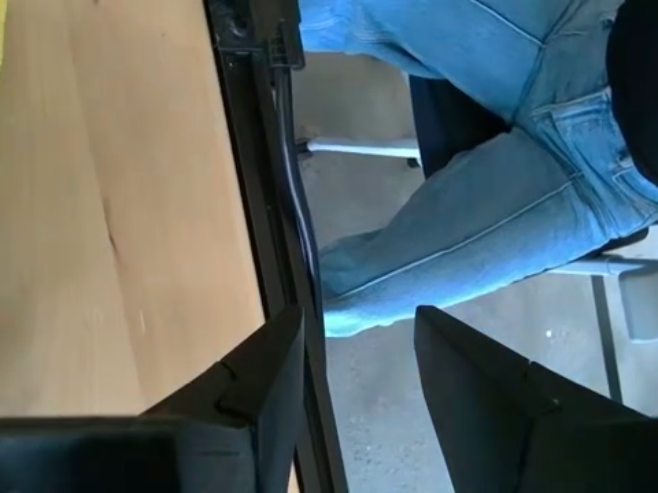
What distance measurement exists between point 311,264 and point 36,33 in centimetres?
13.4

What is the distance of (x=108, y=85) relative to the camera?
164 mm

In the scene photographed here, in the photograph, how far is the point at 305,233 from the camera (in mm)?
195

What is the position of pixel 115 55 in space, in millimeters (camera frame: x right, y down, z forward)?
(-80, -72, 165)

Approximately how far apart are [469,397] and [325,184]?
0.973 meters

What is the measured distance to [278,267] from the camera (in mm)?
190

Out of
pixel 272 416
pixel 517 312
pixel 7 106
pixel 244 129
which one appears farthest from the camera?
pixel 517 312

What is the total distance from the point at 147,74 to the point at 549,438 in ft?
0.577

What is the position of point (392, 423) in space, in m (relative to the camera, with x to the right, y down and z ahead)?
(0.152, 0.425, 1.059)

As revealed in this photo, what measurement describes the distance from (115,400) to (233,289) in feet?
0.191

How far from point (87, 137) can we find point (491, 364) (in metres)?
0.155

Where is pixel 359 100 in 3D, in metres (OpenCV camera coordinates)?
(0.075, -0.356, 1.084)

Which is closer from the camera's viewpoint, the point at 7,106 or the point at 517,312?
the point at 7,106

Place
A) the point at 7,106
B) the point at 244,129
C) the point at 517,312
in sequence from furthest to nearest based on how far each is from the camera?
the point at 517,312 > the point at 244,129 > the point at 7,106

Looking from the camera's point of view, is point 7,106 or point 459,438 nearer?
point 459,438

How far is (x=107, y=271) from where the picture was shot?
15.9 centimetres

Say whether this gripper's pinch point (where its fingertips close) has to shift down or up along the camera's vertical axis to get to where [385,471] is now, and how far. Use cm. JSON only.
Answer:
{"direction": "down", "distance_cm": 51.5}

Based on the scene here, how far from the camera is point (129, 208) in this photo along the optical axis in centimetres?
16.4

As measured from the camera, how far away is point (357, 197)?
107.1 centimetres

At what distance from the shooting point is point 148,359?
0.164m

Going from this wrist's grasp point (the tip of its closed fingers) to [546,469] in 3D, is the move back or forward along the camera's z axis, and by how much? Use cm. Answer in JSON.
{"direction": "back", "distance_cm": 5.4}

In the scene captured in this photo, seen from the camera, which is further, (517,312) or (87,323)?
(517,312)

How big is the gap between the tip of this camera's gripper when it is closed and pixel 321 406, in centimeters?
9.7

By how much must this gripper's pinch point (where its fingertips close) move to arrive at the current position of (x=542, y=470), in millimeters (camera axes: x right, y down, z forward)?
(18, 9, -53)

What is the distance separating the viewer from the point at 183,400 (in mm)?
61

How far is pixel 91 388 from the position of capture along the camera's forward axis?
154 millimetres

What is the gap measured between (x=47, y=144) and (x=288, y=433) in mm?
135
